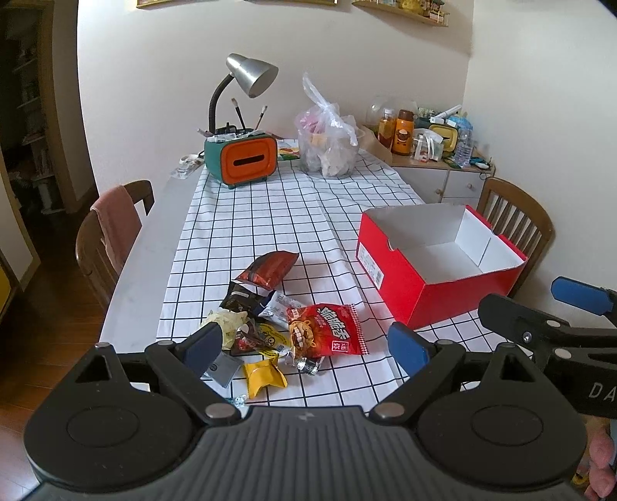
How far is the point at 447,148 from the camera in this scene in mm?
1154

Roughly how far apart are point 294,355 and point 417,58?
4.502 ft

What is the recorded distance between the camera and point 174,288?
48.6cm

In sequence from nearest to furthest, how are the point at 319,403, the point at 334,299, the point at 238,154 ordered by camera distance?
the point at 319,403 < the point at 334,299 < the point at 238,154

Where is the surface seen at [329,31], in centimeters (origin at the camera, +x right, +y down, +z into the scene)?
(10.2, -93.3, 92.1)

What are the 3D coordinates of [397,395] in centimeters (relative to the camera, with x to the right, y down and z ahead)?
(2.3, 3.5, 6.5)

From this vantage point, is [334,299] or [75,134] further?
[75,134]

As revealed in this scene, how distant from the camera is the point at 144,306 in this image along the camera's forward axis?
446mm

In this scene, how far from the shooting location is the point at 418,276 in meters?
0.380

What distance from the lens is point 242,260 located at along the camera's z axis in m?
0.561

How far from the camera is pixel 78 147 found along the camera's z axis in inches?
79.34

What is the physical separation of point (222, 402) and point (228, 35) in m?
1.235

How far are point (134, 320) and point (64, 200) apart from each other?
277.1 centimetres

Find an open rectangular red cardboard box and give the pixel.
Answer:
[435,266]

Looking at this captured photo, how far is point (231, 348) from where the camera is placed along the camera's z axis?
37.7 centimetres

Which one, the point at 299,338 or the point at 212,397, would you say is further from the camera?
the point at 299,338

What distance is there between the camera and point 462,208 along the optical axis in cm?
58.5

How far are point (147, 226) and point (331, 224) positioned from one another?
0.457m
